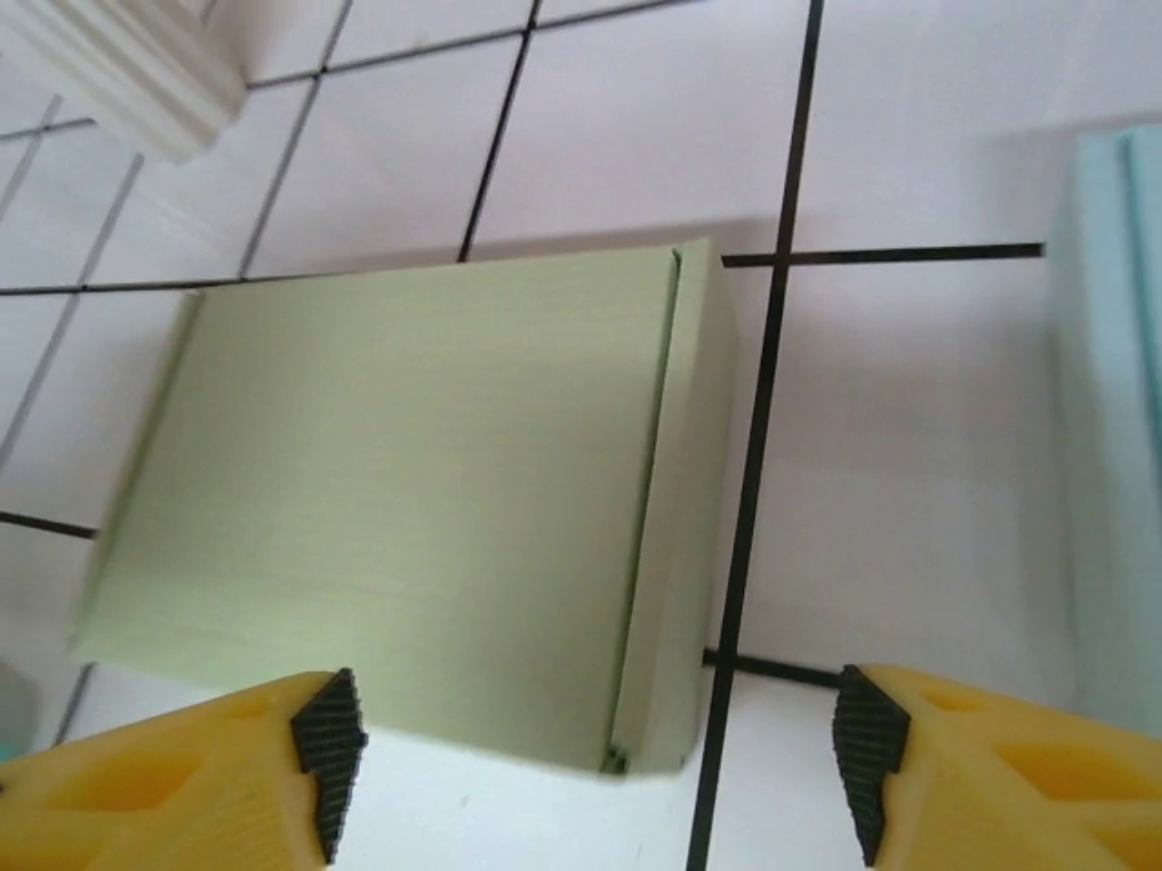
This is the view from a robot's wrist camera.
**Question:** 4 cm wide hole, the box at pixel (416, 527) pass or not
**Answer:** No.

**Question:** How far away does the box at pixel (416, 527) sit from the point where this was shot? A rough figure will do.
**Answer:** 15 cm.

